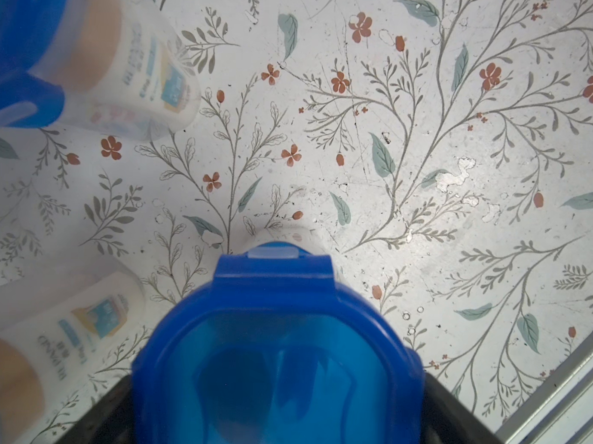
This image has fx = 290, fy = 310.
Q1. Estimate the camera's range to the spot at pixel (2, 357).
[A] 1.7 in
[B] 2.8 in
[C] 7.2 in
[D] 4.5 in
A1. D

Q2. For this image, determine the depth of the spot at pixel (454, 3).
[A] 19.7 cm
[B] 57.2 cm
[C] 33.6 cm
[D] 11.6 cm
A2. A

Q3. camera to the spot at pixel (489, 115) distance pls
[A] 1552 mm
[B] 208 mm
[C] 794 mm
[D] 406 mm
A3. B

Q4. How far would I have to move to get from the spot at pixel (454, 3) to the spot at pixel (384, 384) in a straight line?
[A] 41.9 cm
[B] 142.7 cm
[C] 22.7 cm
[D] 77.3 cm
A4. C

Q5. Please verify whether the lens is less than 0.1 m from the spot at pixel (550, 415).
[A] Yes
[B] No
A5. B

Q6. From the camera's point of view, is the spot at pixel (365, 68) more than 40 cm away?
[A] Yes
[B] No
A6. B

